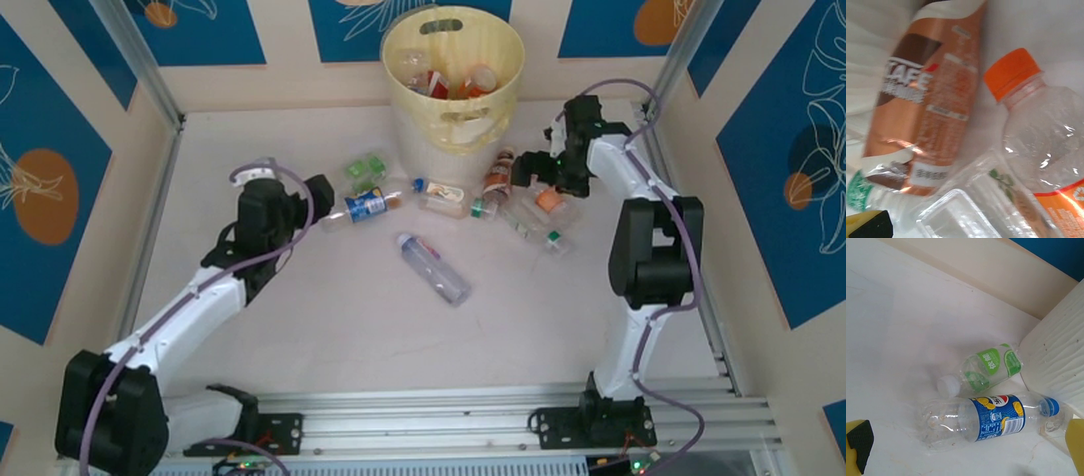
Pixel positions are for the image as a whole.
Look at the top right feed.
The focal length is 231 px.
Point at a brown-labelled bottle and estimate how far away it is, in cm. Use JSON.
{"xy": [930, 99], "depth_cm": 12.4}
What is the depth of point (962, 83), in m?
0.130
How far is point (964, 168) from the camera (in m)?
0.184
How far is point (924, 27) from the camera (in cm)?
12.7
